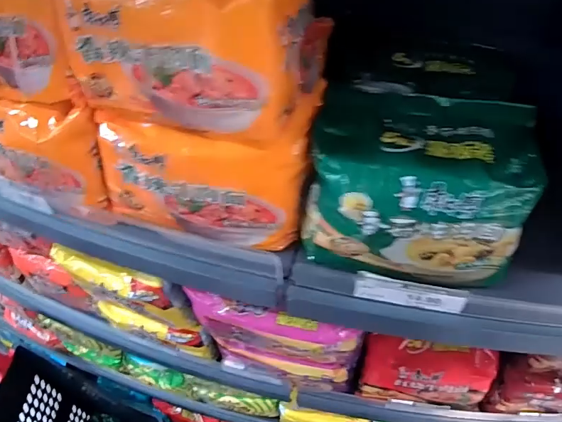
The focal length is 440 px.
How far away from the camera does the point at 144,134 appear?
374 millimetres

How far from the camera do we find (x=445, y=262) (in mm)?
366

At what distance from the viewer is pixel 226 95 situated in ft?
0.976

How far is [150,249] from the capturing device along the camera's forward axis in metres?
0.462

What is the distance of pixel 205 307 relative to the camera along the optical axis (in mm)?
477

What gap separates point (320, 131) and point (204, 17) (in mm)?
149

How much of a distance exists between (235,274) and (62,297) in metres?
0.489

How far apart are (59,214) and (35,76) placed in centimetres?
18.1

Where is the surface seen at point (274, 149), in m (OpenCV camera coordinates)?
(-0.006, -0.048, 0.343)

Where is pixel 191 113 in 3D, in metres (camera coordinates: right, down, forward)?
(-0.070, -0.073, 0.326)

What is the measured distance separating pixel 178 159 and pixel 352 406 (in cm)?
52.5

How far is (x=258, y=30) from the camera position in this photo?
0.254 meters

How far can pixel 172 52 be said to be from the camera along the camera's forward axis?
0.286 metres

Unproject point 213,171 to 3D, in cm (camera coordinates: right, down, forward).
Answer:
(-5.9, -3.3, 37.3)

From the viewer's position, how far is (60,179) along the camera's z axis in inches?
16.62

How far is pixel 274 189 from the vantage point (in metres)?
0.382
